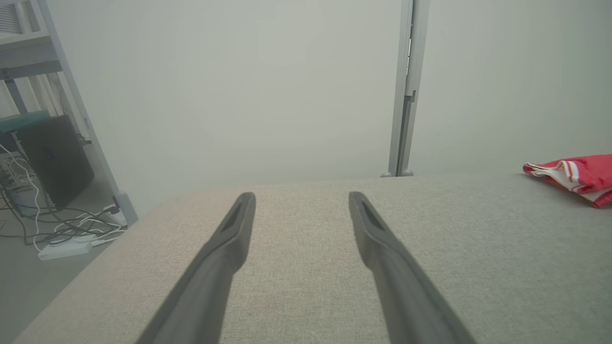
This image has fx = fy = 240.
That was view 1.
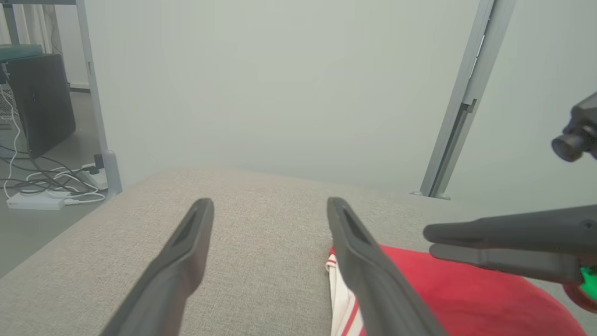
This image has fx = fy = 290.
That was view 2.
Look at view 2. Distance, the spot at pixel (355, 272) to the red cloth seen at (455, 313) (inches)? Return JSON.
{"answer_in": 9.1}
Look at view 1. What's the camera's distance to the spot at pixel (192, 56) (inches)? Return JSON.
{"answer_in": 24.7}
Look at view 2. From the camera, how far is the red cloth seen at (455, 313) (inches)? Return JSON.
{"answer_in": 10.0}
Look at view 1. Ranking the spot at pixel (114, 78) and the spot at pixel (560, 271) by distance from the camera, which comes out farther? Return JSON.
{"answer": "spot at pixel (114, 78)"}
